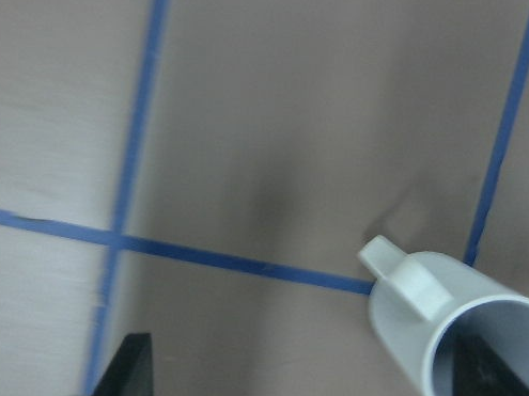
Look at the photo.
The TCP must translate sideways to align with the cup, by 7.4 centimetres to the right.
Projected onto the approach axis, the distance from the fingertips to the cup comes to 9.7 centimetres.
